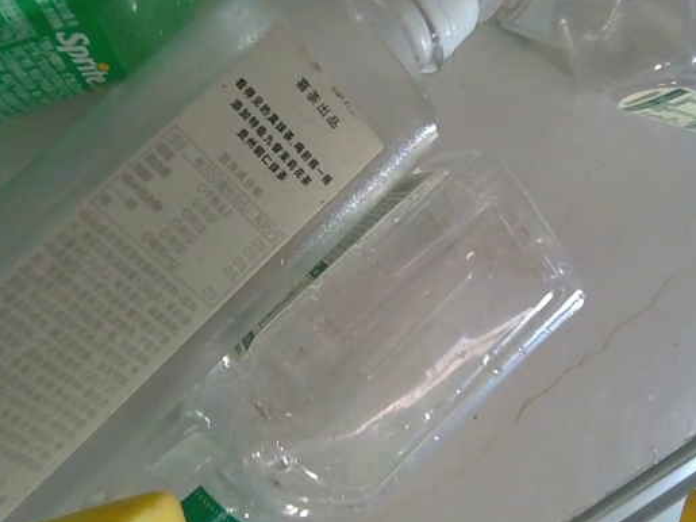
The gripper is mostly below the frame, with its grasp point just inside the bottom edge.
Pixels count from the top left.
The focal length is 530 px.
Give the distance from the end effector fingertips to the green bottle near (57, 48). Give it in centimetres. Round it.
12 centimetres
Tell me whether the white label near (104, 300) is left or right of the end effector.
left
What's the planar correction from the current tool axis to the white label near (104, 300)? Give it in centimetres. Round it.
7 centimetres left / 3 centimetres up
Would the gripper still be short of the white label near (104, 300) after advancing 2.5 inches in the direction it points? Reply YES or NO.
NO
